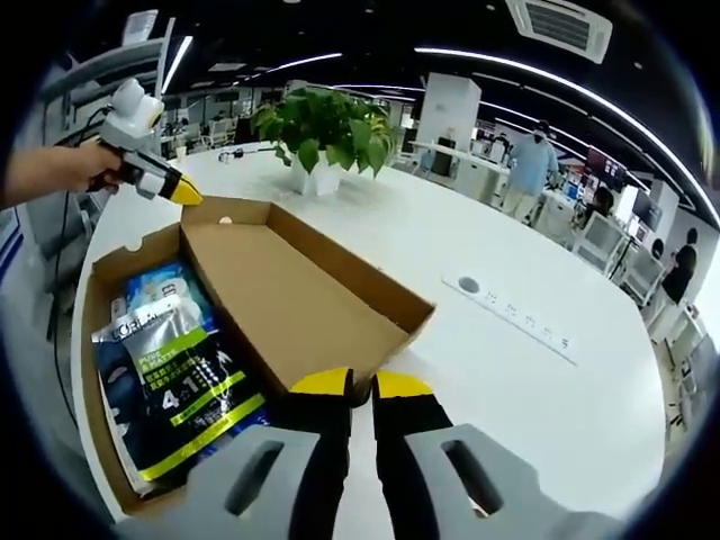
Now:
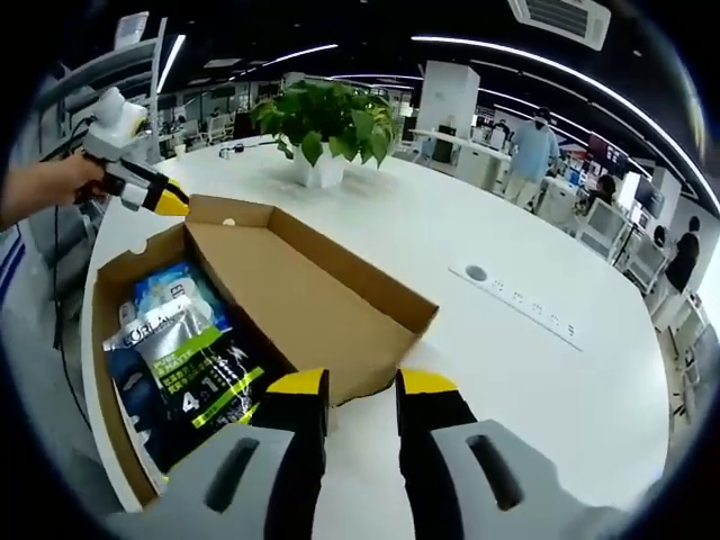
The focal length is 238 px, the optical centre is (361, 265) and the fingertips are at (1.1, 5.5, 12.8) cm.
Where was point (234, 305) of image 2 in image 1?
[221, 307]
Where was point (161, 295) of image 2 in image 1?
[153, 293]
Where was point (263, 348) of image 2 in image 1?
[246, 352]
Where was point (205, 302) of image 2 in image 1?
[194, 302]
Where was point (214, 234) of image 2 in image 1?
[208, 234]
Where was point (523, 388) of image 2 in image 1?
[514, 401]
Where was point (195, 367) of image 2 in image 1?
[178, 366]
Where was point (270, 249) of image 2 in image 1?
[265, 246]
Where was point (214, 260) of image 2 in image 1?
[205, 262]
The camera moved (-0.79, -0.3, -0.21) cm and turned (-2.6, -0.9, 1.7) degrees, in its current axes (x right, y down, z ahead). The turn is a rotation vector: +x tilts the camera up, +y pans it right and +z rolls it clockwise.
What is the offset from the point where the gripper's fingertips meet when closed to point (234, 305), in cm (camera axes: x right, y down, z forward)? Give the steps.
In image 1: (221, 307)
Lens distortion: too large to triangulate
Depth by eye ~ 17.3 cm
Right of the camera ~ -10.4 cm
Down from the camera ~ 3.3 cm
From the fingertips = (right, down, depth) - fingertips = (-10.4, 3.3, 17.3) - (1.1, 5.5, 12.8) = (-11.5, -2.2, 4.5) cm
Between the fingers? no
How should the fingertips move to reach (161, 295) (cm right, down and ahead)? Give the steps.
In image 1: (153, 293)
Lens distortion: too large to triangulate
Depth by eye ~ 21.1 cm
Right of the camera ~ -24.3 cm
Down from the camera ~ 3.6 cm
From the fingertips = (right, down, depth) - fingertips = (-24.3, 3.6, 21.1) - (1.1, 5.5, 12.8) = (-25.4, -1.9, 8.3) cm
Between the fingers? no
